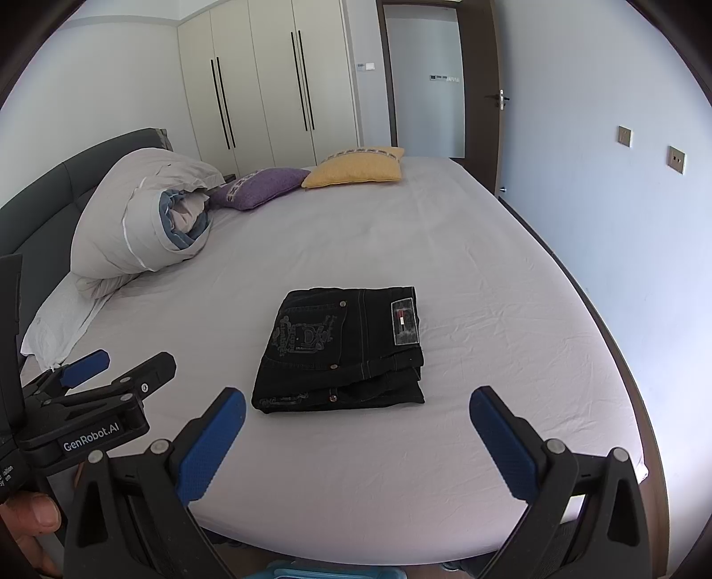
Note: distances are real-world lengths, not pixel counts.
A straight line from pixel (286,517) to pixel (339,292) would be 36.7 centimeters long.
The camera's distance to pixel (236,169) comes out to 228.8 centimeters.
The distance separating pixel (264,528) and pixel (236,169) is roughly 285.5 centimeters.
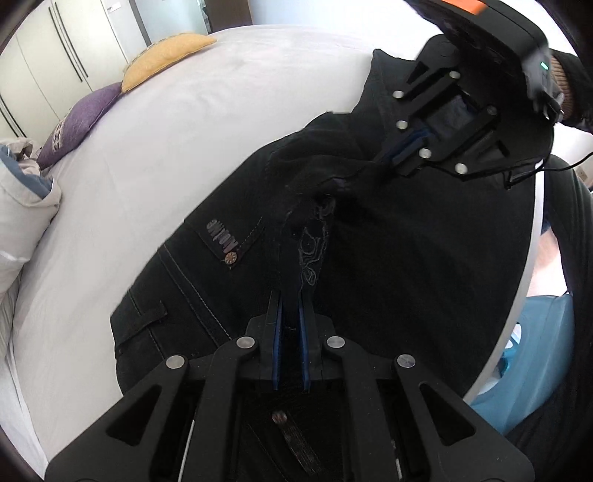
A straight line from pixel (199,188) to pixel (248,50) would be 63.9 centimeters long.
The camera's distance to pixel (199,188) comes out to 27.9 centimeters.
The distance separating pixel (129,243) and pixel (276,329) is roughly 27.0 centimeters.
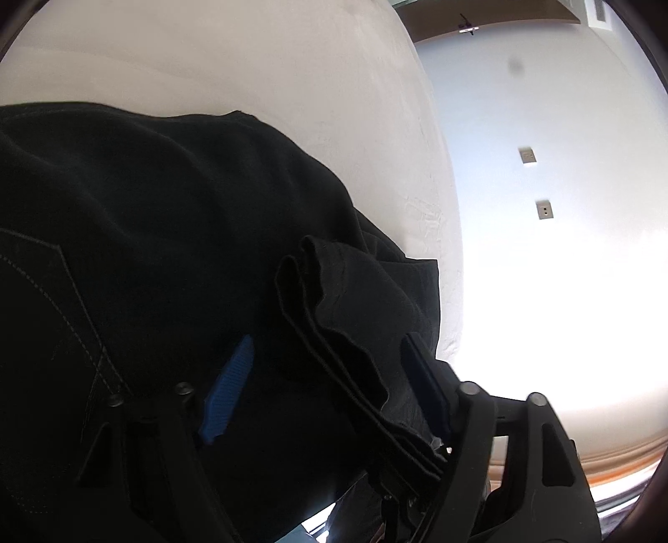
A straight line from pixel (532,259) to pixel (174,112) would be 160.6 centimeters long.
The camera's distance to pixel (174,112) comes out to 10.1 centimeters.
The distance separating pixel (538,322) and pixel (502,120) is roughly 129.4 centimeters.
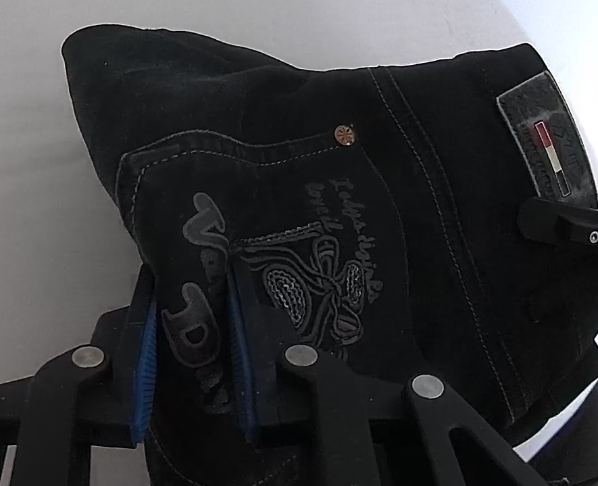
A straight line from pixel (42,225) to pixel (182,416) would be 15.6 centimeters long.
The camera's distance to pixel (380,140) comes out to 18.4 centimeters.
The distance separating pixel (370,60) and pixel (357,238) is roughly 27.0 centimeters.
